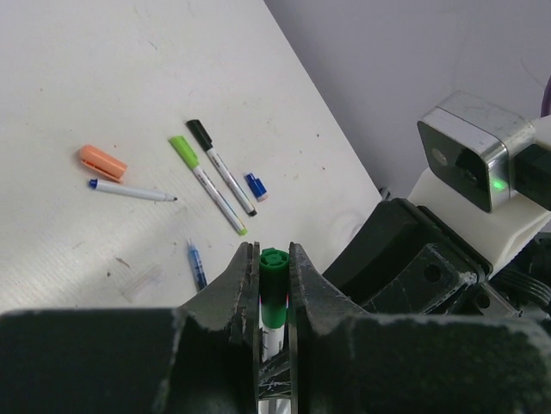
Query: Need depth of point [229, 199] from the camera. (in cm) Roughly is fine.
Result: About 42 cm from the camera.
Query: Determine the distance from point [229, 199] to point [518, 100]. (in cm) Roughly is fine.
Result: That's roughly 49 cm.
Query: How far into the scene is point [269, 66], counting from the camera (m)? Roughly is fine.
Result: Roughly 0.56 m.
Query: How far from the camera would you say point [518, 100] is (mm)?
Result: 535 mm from the camera.
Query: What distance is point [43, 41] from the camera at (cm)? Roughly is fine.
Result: Approximately 32 cm.
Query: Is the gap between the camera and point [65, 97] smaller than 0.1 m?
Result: no
